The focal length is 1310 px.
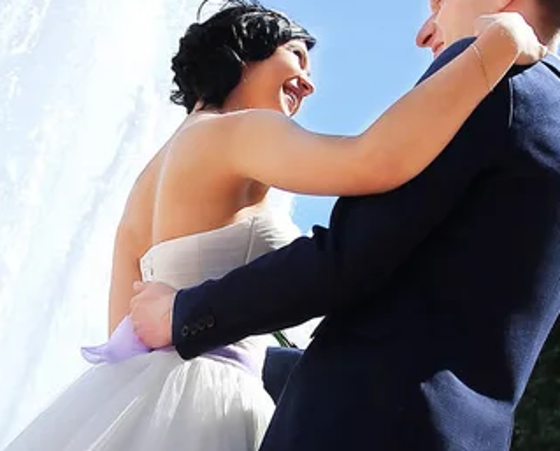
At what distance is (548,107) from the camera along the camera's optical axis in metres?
2.60

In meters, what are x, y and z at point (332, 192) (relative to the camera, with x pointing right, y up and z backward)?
(0.10, 0.06, -2.54)

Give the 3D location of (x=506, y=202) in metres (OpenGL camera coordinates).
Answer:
(0.43, 0.04, -2.49)

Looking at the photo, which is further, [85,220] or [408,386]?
[85,220]

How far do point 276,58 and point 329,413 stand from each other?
133cm

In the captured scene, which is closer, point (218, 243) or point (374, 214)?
point (374, 214)

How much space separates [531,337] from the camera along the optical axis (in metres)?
2.53

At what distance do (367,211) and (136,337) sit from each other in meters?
0.65

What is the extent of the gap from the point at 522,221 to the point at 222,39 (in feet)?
4.02

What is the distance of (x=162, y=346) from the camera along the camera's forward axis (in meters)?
2.72

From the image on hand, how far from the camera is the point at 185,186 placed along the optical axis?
2.94m

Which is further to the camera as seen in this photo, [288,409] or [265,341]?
[265,341]

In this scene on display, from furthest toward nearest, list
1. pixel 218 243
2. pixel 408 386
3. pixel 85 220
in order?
pixel 85 220 → pixel 218 243 → pixel 408 386

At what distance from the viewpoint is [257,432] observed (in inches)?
106

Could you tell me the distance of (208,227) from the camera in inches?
116

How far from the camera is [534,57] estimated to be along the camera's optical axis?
2563 mm

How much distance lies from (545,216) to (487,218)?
0.43 ft

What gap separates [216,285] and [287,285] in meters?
0.17

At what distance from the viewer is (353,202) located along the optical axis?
2479 millimetres

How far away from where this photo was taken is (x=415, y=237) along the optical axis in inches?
94.3

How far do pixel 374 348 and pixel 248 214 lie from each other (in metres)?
0.68

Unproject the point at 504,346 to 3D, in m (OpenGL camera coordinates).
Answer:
(0.42, -0.23, -2.47)

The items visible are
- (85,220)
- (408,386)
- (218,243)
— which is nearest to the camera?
(408,386)
